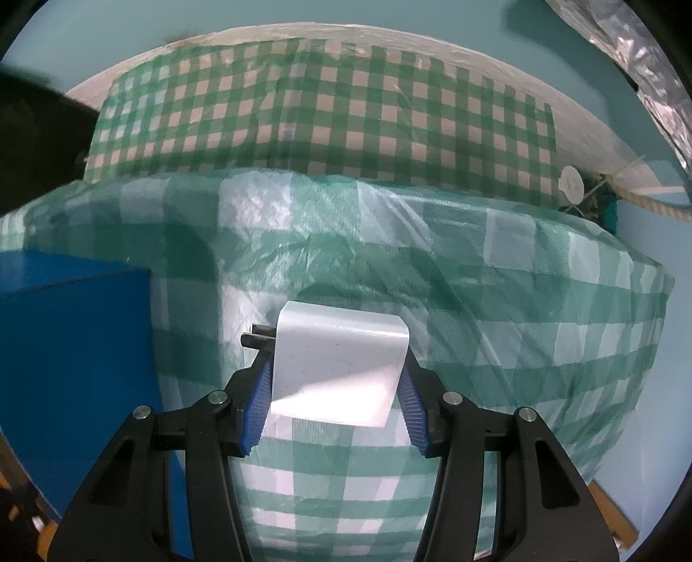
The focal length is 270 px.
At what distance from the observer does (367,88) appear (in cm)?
40.5

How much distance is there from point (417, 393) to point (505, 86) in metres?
0.654

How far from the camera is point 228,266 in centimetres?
12.0

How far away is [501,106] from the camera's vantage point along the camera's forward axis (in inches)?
15.57

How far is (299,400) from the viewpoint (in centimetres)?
9.8

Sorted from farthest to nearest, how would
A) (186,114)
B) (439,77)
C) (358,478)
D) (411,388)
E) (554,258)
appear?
(186,114) → (439,77) → (358,478) → (554,258) → (411,388)

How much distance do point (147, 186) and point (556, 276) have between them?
0.240 m

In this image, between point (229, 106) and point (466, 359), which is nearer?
point (466, 359)

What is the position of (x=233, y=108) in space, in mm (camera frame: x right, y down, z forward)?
(-201, -339, 421)

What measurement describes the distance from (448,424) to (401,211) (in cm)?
8.9

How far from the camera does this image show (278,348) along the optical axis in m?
0.094

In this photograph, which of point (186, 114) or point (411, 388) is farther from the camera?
point (186, 114)

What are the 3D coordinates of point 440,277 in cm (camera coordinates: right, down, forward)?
(5.0, -0.1, 12.0)

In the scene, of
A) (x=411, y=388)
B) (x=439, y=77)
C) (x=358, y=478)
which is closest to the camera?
(x=411, y=388)

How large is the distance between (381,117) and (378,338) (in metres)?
0.462

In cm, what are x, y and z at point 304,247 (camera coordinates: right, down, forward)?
(-1.4, -1.5, 11.8)

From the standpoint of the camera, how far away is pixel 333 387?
97 millimetres

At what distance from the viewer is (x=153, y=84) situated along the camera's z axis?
0.395m

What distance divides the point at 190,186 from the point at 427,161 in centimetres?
44.0

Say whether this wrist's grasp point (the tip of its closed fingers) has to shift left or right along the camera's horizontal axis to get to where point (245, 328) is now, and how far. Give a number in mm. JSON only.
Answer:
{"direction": "left", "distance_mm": 45}

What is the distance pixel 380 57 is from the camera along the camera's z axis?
0.382 meters

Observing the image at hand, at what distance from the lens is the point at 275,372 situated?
95 mm

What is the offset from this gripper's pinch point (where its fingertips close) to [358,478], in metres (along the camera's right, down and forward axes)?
(0.014, 0.094, 0.010)

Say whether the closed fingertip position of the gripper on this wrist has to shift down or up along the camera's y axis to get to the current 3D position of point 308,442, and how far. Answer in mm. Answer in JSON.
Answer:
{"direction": "down", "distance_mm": 59}

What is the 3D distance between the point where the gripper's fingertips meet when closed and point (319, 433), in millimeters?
52

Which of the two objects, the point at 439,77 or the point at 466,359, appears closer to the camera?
the point at 466,359

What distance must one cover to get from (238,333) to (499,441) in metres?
0.121
